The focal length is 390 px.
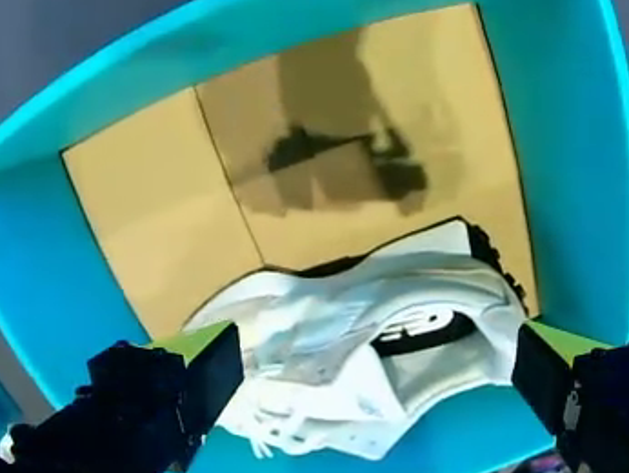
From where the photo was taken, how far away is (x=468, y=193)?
0.271 metres

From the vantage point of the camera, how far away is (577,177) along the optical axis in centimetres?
17.8

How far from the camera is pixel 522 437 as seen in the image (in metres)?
0.208

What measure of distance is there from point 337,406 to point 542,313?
21.6 cm

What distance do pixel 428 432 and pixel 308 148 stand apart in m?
0.226

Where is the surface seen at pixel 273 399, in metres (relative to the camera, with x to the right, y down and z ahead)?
(-0.029, 0.104, 0.230)

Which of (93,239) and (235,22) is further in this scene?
(93,239)

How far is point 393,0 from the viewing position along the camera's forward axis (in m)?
0.178

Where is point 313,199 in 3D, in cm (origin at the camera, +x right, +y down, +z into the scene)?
(-0.1, -2.7, 28.1)

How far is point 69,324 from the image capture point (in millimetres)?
249

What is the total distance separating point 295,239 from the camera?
29.4 cm

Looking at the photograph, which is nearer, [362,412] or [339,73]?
[362,412]

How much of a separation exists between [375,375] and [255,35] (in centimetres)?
19.0

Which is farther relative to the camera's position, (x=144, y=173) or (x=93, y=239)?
(x=93, y=239)

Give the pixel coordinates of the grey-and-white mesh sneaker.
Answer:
(322,381)

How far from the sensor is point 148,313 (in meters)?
0.332

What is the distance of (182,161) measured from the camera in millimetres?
277

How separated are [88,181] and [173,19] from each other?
225 millimetres
